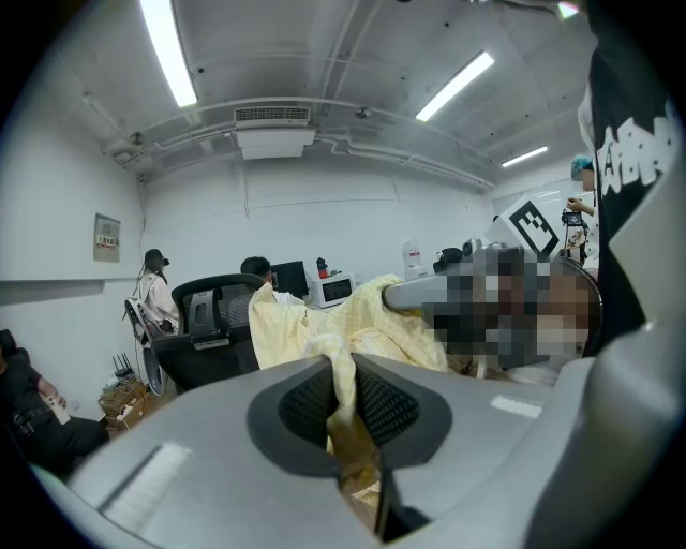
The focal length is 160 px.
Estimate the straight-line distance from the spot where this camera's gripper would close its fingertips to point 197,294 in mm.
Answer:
424

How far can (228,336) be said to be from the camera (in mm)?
317

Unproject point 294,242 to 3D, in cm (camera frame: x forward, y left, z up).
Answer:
(228.1, 71.2, 43.1)

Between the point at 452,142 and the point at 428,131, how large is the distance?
0.933m

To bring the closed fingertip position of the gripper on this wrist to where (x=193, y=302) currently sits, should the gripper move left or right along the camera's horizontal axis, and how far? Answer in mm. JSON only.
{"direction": "left", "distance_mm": 366}

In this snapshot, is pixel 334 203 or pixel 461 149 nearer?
pixel 334 203

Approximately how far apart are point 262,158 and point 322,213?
4.142ft

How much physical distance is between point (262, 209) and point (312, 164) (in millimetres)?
1118

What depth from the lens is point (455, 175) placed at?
2969 mm

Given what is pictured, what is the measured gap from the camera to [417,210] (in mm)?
3026

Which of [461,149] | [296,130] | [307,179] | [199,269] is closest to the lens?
[296,130]

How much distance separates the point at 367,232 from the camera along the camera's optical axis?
2648 mm

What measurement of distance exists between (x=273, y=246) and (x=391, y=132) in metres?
2.968

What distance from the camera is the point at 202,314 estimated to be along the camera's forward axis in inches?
11.65

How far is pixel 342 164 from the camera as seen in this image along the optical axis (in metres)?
2.523

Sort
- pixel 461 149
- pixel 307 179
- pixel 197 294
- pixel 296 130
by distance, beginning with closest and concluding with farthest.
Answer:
pixel 197 294, pixel 296 130, pixel 307 179, pixel 461 149

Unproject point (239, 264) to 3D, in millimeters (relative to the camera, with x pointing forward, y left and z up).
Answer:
(2039, 1446, 114)

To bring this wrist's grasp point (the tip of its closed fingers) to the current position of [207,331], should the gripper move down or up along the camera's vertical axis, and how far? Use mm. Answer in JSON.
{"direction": "down", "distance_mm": 78}

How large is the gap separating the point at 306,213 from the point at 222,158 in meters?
1.670

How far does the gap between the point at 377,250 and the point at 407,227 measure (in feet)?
2.751

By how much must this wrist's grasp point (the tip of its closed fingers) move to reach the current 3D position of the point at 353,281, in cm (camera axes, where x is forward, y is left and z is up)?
(142.9, -8.8, -3.3)

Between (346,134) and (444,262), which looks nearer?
(444,262)

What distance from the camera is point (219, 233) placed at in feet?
6.373

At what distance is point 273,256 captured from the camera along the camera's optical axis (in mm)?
2190

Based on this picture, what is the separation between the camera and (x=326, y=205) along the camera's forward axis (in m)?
2.434

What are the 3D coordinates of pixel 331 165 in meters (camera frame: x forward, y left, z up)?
(2.463, 0.194, 1.821)

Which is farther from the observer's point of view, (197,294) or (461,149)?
(461,149)
